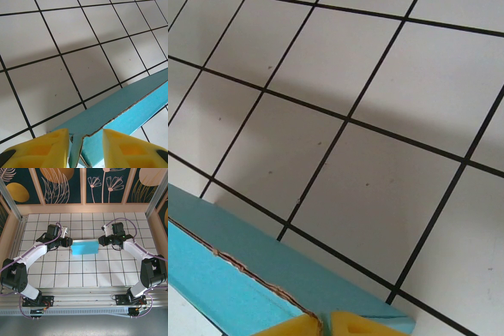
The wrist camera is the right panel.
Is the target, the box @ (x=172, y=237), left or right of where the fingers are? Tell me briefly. I'm going with left.
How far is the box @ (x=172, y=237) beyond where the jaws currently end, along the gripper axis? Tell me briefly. Close to 54 millimetres.
